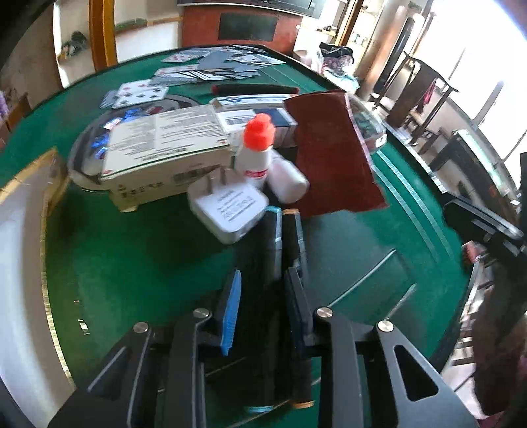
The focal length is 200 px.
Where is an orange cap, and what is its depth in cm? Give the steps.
Position in the image: (259, 134)
Endpoints: (244, 129), (274, 135)
Size in the image = √((274 - 244)² + (135 - 129)²) = 31 px
Real size ≈ 2.0 cm
Depth = focal length · real size / size in the image = 200 · 2.0 / 31 = 12.9 cm
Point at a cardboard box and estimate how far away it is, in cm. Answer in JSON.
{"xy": [156, 155], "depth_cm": 13.1}
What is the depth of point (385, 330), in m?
0.06
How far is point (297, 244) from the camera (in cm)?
14.0
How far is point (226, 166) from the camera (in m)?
0.16
